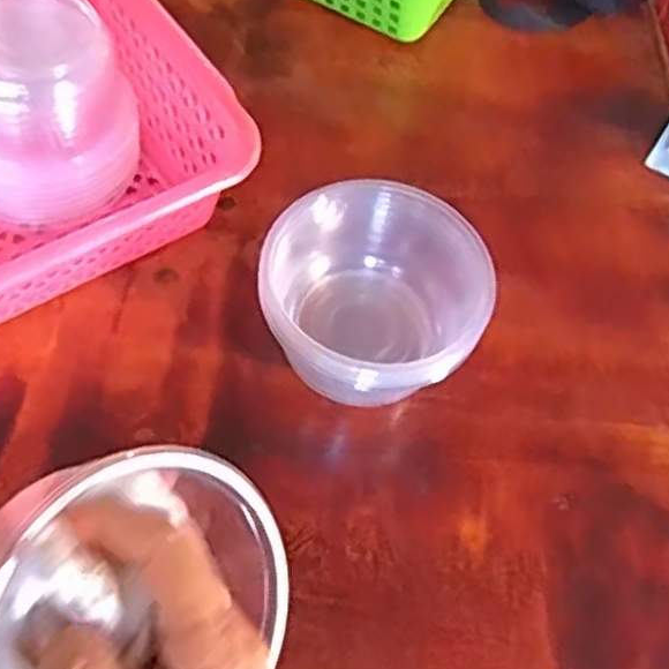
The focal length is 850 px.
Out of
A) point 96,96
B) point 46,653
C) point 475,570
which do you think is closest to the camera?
point 46,653

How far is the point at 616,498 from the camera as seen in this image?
462mm

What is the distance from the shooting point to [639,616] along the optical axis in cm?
43.1

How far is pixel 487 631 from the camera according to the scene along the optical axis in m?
0.42

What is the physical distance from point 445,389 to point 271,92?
248 millimetres

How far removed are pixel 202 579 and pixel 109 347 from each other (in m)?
0.25

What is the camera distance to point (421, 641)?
411mm

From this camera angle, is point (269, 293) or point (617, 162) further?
point (617, 162)

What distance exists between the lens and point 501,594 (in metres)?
0.43

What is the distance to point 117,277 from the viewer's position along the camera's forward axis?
49.1 cm

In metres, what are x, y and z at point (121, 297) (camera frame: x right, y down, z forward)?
(-0.123, -0.022, 0.487)

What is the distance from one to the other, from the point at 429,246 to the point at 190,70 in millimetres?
184

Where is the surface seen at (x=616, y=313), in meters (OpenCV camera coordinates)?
(0.171, -0.014, 0.526)

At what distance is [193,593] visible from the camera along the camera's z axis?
246mm

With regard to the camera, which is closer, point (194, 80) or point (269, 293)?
point (269, 293)

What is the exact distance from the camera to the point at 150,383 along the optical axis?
467 mm

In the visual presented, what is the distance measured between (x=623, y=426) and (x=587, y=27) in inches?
13.20

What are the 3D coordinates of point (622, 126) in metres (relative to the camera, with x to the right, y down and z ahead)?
(0.202, -0.147, 0.600)

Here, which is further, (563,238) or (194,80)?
(563,238)

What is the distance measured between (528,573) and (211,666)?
23.4cm

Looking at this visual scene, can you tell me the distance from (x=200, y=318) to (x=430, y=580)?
0.621 ft

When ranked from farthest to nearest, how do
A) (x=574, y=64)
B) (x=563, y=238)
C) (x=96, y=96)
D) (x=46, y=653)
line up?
(x=574, y=64) → (x=563, y=238) → (x=96, y=96) → (x=46, y=653)

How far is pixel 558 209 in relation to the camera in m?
0.55
